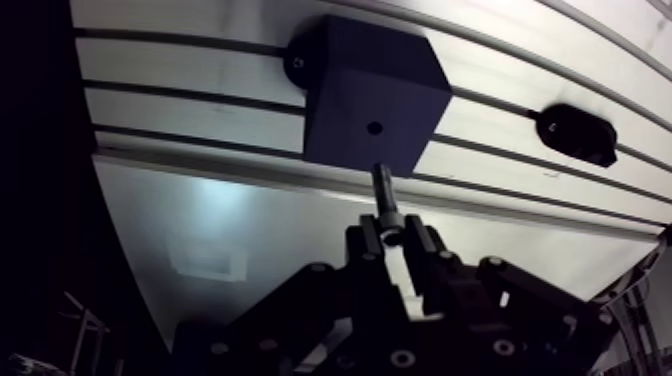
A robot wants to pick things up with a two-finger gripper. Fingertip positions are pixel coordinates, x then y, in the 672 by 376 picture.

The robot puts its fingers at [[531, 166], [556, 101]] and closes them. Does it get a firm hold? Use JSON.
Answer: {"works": false, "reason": "slips"}

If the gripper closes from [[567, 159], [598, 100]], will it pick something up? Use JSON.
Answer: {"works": true}

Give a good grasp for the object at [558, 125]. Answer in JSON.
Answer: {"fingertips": [[558, 157], [607, 105]]}

